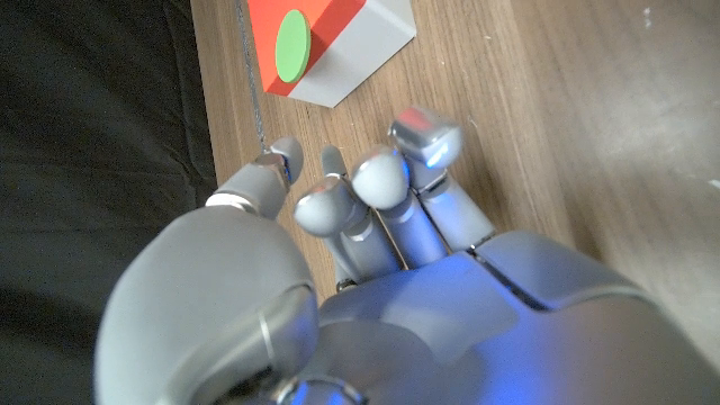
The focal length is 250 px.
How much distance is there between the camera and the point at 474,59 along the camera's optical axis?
184mm

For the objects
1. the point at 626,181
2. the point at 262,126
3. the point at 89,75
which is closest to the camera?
the point at 626,181

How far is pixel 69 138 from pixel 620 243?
774 mm

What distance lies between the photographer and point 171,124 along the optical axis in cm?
58.8

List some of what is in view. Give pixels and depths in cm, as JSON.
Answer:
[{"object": "coin", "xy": [291, 42], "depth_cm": 19.8}, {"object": "red box", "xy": [343, 51], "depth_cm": 21.2}]

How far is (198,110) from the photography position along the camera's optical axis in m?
0.631

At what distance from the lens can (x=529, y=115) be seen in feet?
0.532

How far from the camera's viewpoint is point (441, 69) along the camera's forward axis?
0.660 ft

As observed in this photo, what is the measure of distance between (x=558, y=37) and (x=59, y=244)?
722 mm

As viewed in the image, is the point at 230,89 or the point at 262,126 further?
the point at 230,89

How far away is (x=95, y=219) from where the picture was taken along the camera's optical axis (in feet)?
1.563

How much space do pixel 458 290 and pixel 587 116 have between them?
0.146 m

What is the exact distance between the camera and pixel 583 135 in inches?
5.72

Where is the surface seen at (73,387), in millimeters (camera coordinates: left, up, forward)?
(472, -276, 421)

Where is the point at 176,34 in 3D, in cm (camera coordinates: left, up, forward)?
(44.8, 40.4, 62.8)

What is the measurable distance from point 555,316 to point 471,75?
0.581ft

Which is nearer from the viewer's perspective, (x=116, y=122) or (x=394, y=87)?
(x=394, y=87)

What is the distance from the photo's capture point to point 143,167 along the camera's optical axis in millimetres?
538
